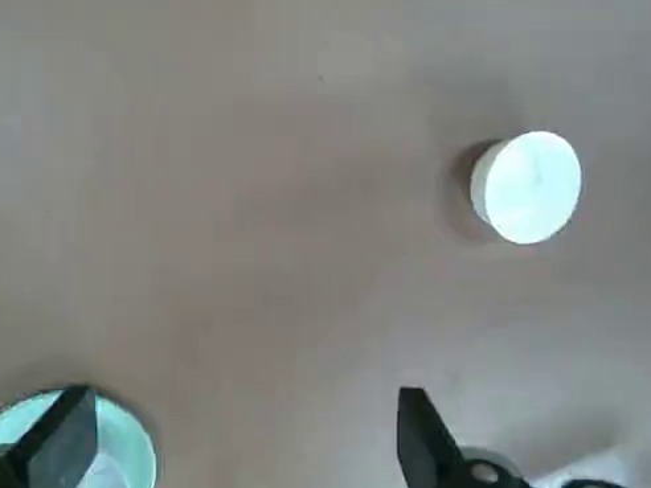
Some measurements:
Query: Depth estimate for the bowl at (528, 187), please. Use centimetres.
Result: 57.2 centimetres
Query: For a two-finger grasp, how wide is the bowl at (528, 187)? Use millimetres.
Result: 119 millimetres
